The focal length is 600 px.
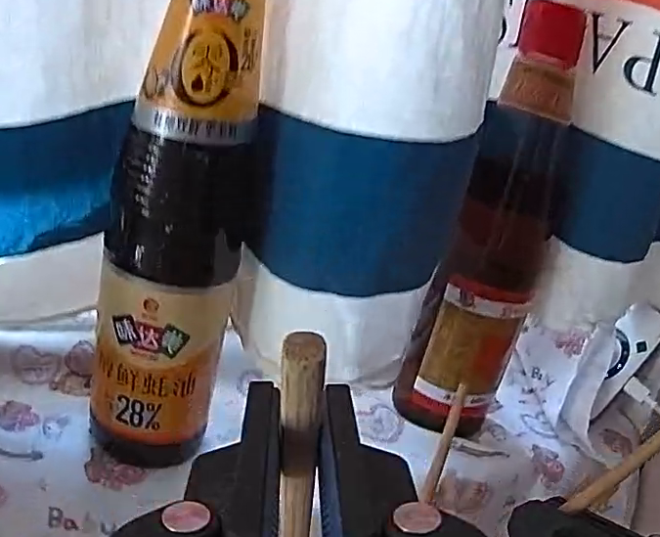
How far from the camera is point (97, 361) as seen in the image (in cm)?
25.9

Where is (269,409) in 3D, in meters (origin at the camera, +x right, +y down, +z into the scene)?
(-0.011, 0.027, 0.112)

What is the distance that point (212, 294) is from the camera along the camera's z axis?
24.4cm

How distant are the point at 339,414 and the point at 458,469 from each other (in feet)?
0.793

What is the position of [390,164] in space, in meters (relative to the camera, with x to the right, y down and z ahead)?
(0.022, -0.037, 0.216)

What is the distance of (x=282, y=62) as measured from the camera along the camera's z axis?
222 millimetres

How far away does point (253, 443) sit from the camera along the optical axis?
3.90 inches

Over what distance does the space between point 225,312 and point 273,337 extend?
24mm

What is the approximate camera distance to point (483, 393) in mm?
346

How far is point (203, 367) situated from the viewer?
0.849 feet

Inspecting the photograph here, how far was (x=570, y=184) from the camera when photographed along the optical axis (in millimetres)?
316

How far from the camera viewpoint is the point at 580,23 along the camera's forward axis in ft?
0.933

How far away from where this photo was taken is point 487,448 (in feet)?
1.133

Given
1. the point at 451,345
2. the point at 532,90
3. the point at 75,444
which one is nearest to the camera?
the point at 75,444

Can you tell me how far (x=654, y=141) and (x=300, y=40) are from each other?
20.3 centimetres

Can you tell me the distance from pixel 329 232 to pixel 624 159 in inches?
7.14

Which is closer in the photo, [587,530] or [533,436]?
[587,530]

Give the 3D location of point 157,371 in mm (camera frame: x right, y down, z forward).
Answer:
(-73, 44, 246)

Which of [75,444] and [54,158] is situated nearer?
[54,158]

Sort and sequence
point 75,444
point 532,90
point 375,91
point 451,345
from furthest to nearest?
point 451,345 → point 532,90 → point 75,444 → point 375,91

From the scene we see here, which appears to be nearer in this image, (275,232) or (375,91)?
(375,91)

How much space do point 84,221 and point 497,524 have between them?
0.303 meters

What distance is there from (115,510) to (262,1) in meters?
0.220
